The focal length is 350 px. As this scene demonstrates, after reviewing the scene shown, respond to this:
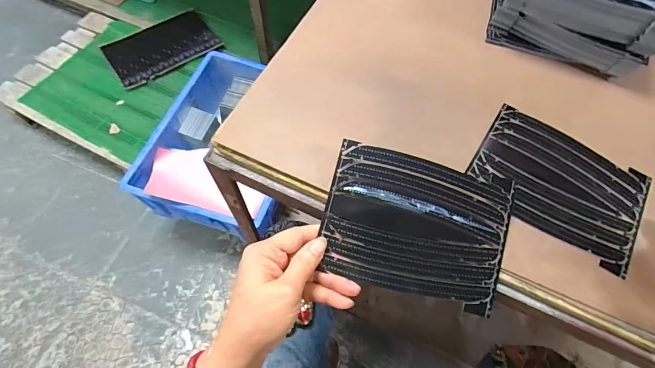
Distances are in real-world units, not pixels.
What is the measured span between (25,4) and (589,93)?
1.985 meters

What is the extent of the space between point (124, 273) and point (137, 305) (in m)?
0.107

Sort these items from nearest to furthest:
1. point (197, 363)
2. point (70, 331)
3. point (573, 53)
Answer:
point (197, 363)
point (573, 53)
point (70, 331)

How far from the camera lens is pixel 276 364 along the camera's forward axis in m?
0.445

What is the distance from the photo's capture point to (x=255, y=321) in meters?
0.266

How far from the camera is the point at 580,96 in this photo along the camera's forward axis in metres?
0.387

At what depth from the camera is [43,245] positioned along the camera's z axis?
1095 millimetres

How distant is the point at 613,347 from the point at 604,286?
5.5 cm

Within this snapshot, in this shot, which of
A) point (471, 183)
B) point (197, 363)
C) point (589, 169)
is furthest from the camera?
point (589, 169)

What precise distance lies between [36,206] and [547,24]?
1.406 metres

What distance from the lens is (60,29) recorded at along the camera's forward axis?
147.1cm

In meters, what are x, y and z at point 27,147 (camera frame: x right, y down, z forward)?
(-1.022, -0.127, 1.233)

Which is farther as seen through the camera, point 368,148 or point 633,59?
point 633,59

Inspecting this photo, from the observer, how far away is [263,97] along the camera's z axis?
36.4 centimetres

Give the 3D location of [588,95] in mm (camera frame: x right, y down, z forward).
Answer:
(296, -101, 391)

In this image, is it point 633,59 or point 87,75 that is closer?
point 633,59

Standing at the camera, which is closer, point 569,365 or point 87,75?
point 569,365

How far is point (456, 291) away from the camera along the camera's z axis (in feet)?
0.990

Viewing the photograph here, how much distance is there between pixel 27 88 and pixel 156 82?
0.385m

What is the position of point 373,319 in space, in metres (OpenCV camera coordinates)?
(0.101, 0.292, 0.762)

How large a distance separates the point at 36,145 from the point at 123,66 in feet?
1.337

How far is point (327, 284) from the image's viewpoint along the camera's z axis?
1.009 ft

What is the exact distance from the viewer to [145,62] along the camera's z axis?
1.229 m
